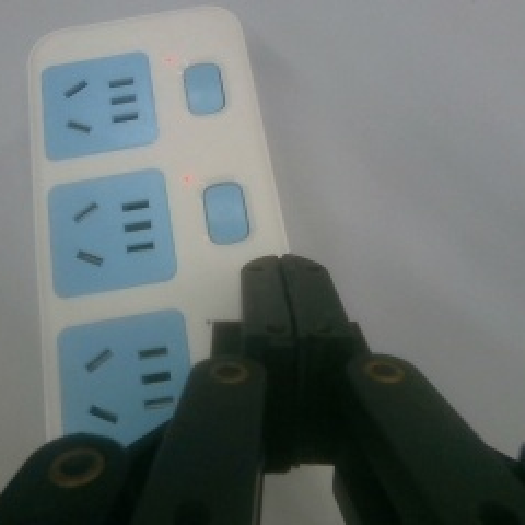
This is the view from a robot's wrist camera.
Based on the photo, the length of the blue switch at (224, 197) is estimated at 0.7 in.
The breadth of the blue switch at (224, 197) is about 0.5 in.
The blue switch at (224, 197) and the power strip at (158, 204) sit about 0.7 in from each other.
